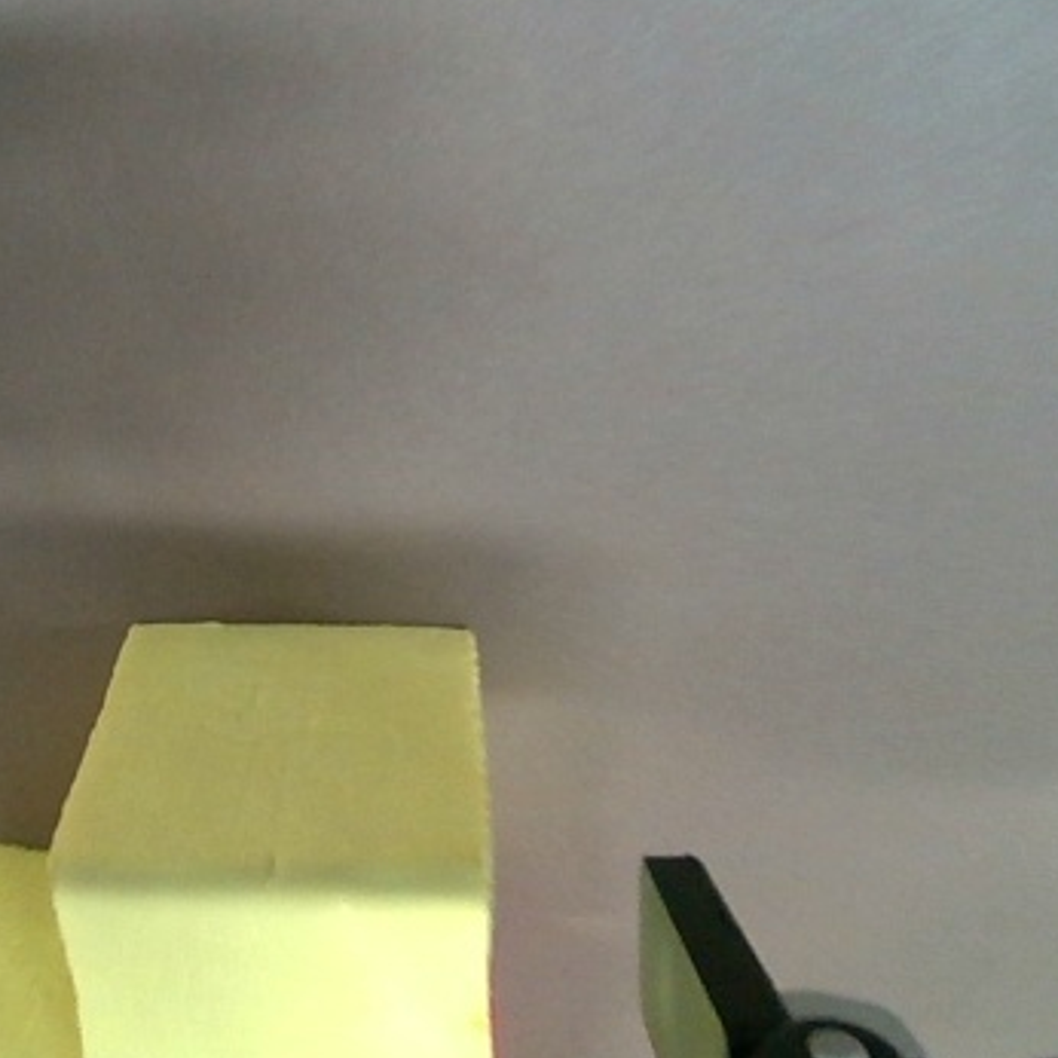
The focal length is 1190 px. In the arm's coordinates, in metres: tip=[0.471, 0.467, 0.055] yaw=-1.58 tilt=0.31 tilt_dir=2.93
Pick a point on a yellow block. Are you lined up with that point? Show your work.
Yellow block: at (282, 876)
Going straight down, the gripper lands at: (296, 875)
Error right in the picture ≈ -0.001 m
Error up in the picture ≈ 0.004 m
Picture right, in the arm's axes = (cos(yaw), sin(yaw)) = (cos(-1.58), sin(-1.58)) = (-0.009, -1.000)
Picture up, in the arm's axes = (-sin(yaw), cos(yaw)) = (1.000, -0.009)
Move = error right × picture right + error up × picture up = -0.001 × (-0.009, -1.000) + 0.004 × (1.000, -0.009) = (0.004, 0.001) m
Goal = tip + move = (0.471, 0.467) + (0.004, 0.001) = (0.475, 0.468) m
Length of the move = √(0.004² + 0.001²) = 0.004 m
Lined up (within 0.02 m)? 0.004 < 0.02, so yes
